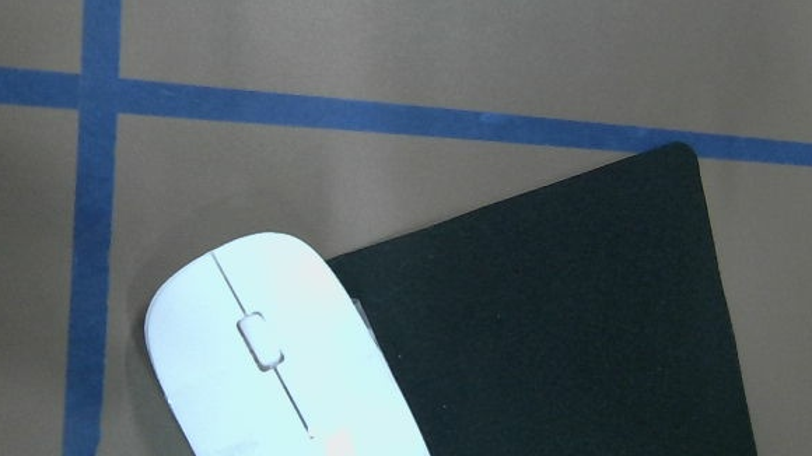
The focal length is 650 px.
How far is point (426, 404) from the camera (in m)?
0.220
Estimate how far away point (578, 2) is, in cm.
23.8
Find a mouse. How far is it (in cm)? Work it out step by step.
Position in the image: (287, 403)
Edge pixels: (193, 451), (382, 356)
Apparent size = √((382 − 193)² + (451 − 356)²) = 212 px
Real size ≈ 5.8 cm
Distance = focal length × real size / apparent size = 650 × 5.8 / 212 = 17.8 cm
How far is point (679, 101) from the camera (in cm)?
25.6
